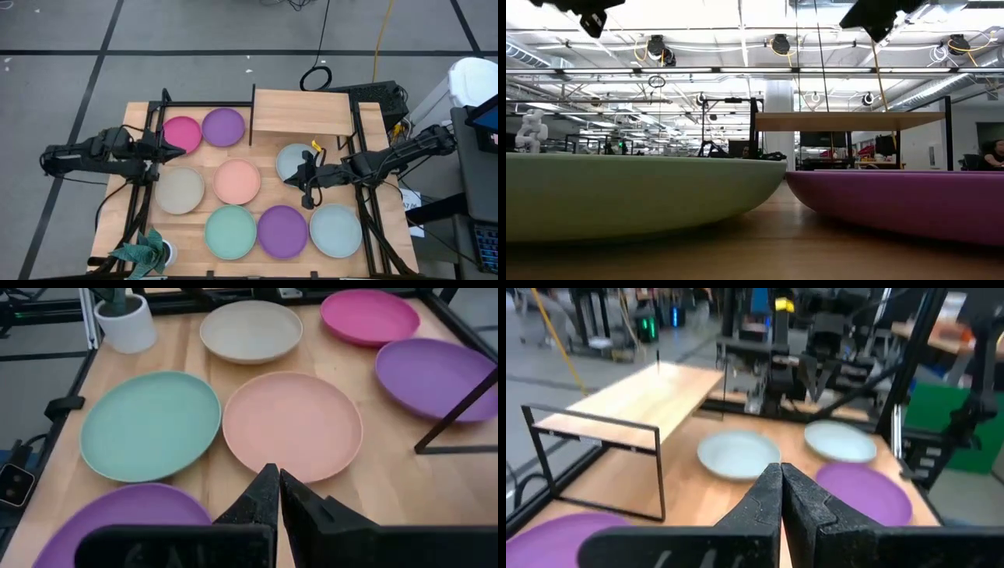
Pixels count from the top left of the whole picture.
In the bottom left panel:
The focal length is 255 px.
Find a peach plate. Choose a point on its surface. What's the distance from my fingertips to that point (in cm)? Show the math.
Where the fingertips would meet: pixel (274, 473), depth ≈ 10.9 cm
Peach plate: pixel (293, 424), depth ≈ 37.8 cm
Forward = object depth - fingertip depth = 37.8 - 10.9 = 26.9 cm
Right of the fingertips ≈ 5.4 cm
Down from the fingertips ≈ -2.7 cm
Total distance = √(forward² + right² + down²) = √(26.9² + 5.4² + (-2.7)²) = 27.6 cm
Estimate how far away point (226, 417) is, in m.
0.365
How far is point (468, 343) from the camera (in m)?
0.468
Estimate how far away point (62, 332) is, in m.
0.573
